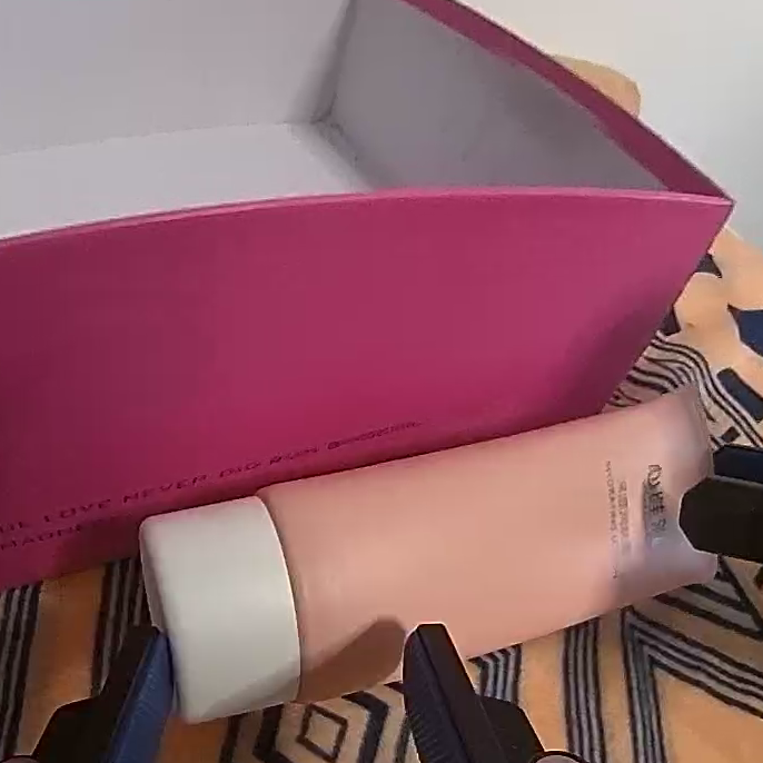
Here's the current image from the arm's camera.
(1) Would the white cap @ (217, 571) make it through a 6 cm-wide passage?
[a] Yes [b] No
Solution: a
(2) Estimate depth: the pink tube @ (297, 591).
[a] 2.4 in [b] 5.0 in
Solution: b
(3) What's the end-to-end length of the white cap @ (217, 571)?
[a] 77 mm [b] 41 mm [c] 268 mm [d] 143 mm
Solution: b
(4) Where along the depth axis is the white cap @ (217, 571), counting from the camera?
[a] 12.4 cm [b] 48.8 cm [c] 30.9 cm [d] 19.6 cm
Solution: a
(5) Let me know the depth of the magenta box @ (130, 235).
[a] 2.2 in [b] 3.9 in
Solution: b
